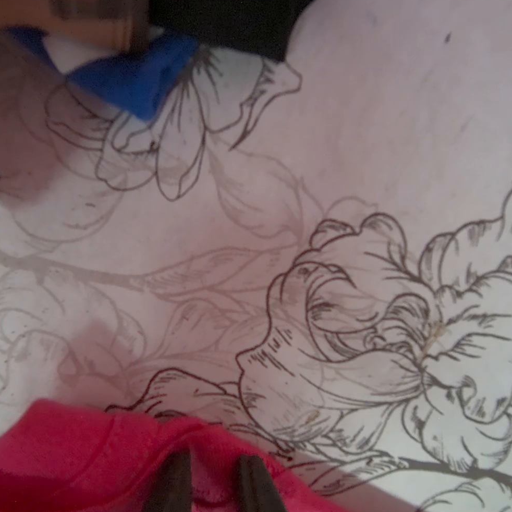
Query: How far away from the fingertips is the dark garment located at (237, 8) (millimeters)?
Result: 102
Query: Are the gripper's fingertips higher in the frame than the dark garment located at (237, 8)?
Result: no
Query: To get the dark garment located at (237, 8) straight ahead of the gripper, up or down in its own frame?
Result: up
